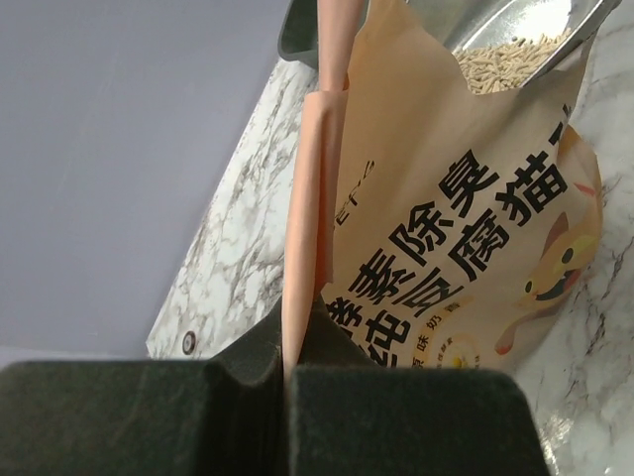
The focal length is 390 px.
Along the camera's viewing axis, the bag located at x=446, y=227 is 17.0 cm out.
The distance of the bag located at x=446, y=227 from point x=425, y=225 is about 1.1 cm.
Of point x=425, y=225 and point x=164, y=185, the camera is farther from point x=164, y=185.
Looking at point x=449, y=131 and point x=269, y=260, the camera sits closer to point x=449, y=131.
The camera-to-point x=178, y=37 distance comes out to 62.5 cm.
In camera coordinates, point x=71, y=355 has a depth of 72.4 cm.
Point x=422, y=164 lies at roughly 15.7 cm from the camera.
